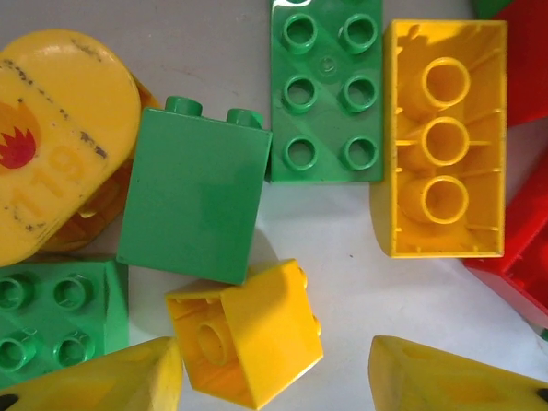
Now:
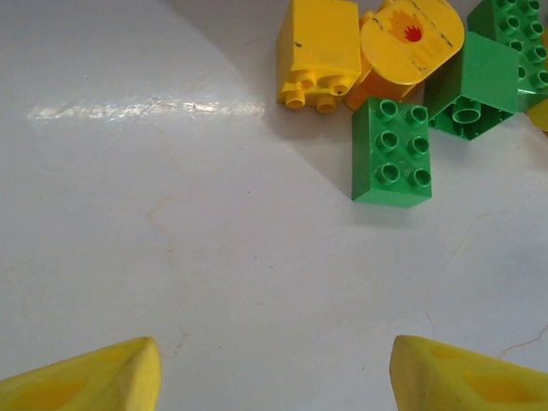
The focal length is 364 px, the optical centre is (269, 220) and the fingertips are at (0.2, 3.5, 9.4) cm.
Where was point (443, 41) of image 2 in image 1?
[86, 151]
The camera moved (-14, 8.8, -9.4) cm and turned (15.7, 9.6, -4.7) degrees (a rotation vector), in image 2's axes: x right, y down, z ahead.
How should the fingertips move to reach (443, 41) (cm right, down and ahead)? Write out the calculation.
Same point in image 1: (86, 151)
Lens distortion: small
Corrected for the turn = (86, 151) rotated by (-15.7, -9.6, 4.7) degrees = (10, 231)
Shift in x = 10 - 443 = -433 px
Pixels from centre = 10 - 269 = -259 px
Depth = (focal length * move right - pixels from centre * move ahead) / shift = (364 * (-14) - (-259) * (-9.4)) / (-433) = (-5096 - 2434.6) / (-433) = -7530.6 / (-433) = 17.4 cm
Right of the camera ≈ 8.4 cm
Down from the camera ≈ -8.7 cm
Offset = (right, down, depth) - fingertips = (8.4, -8.7, 17.4) - (0.2, 3.5, 9.4) = (8.2, -12.2, 8.0) cm
Between the fingers? no
